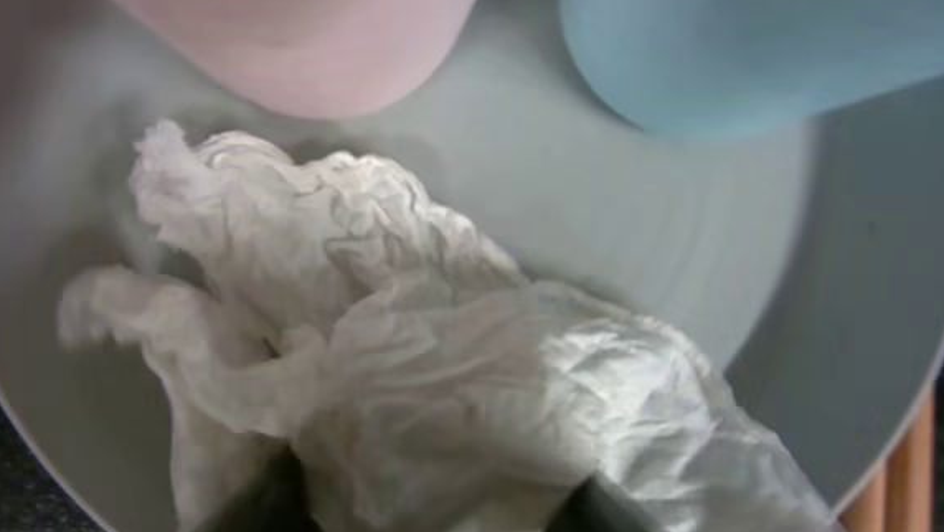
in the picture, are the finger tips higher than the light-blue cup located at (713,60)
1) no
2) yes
1
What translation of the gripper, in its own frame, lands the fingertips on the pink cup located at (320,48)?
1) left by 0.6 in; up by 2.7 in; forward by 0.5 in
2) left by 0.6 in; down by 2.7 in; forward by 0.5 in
1
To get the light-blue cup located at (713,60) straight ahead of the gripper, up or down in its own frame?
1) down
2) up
2
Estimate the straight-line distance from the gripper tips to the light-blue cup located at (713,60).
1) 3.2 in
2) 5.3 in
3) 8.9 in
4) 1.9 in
1
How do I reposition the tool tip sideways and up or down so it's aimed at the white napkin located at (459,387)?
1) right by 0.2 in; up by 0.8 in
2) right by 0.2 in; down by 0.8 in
1
